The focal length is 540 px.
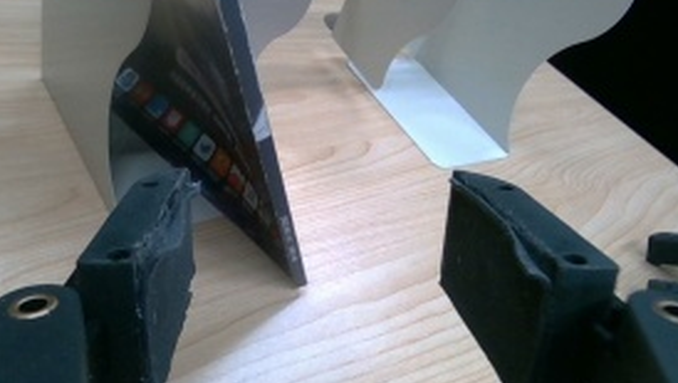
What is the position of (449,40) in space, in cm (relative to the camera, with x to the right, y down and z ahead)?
(9.5, -13.3, 48.6)

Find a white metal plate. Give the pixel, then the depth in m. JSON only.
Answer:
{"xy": [95, 6], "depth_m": 0.211}

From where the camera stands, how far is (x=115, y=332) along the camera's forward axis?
6.8cm

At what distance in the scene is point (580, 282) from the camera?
74mm

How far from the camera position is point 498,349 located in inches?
3.43

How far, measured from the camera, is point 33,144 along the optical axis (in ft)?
0.89

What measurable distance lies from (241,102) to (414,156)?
0.25 m

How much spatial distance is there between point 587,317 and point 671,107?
118.2 centimetres

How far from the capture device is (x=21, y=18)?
341 mm

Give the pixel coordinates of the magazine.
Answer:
[206, 112]

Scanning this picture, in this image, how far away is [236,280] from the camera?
268 millimetres

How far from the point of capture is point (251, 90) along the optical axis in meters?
0.17

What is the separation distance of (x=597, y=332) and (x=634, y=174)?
1.677ft

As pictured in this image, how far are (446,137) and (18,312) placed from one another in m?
0.41

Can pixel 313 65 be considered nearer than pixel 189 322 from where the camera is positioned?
No

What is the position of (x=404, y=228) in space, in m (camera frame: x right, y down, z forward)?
(0.040, 0.023, 0.348)

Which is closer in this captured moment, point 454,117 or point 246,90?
point 246,90

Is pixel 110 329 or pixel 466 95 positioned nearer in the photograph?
pixel 110 329

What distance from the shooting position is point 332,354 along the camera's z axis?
10.36 inches
